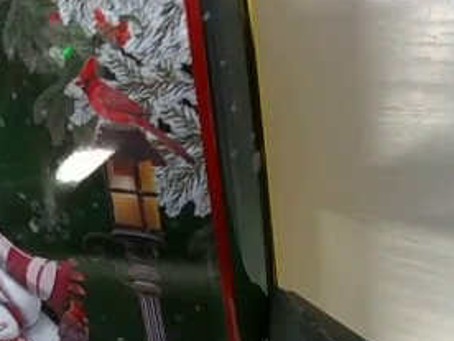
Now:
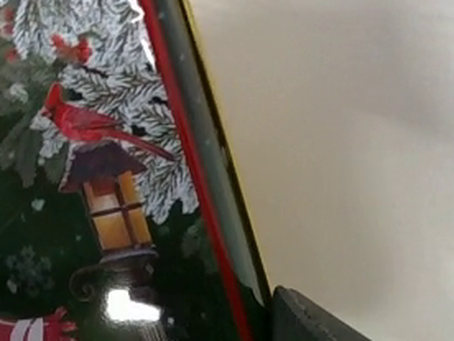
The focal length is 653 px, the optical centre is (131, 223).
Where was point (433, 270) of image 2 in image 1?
hidden
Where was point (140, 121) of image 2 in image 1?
moved
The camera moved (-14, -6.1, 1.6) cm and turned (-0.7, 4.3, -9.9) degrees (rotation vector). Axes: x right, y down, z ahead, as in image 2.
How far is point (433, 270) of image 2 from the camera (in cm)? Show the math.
Match in image 1: hidden, so can't triangulate
Depth by eye: about 20.0 cm
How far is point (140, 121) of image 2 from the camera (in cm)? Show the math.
Match in image 1: it moved, so can't triangulate
Depth by eye: about 12.6 cm
